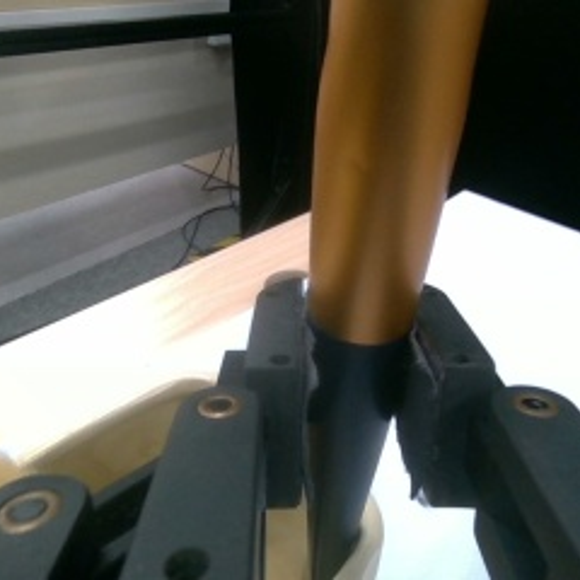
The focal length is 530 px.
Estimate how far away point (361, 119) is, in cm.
6.6
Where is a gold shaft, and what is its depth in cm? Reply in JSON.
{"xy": [402, 47], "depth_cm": 6.2}
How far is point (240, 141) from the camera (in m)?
1.32
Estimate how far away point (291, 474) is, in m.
0.08
